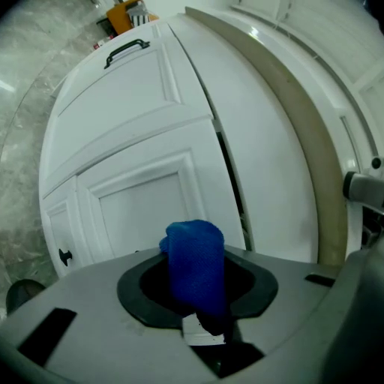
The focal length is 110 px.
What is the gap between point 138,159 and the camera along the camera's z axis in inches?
4.80

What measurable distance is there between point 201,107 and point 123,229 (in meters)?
0.180

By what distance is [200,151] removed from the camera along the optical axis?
0.368 ft

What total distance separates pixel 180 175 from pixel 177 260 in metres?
0.079

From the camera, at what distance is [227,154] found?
0.380 feet

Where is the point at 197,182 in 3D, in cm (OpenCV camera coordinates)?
(0.6, -1.0, 11.2)

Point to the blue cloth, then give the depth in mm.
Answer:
(194, 259), 70 mm

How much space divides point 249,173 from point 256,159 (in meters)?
0.018

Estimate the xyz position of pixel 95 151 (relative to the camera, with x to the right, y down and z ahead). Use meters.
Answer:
(-0.145, -0.061, 0.134)

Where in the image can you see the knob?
(64, 257)

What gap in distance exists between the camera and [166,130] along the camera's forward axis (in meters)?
0.119

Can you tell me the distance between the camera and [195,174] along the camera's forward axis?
0.369ft

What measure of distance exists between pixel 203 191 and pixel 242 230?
0.188 ft

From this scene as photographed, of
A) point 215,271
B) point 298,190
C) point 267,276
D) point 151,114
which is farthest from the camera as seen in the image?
point 151,114

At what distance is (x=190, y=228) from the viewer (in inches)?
3.19

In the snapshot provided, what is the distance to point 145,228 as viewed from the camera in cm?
12.7

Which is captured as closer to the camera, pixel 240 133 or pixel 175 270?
pixel 175 270

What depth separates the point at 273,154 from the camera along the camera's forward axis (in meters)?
0.104

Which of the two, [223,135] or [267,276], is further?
[223,135]
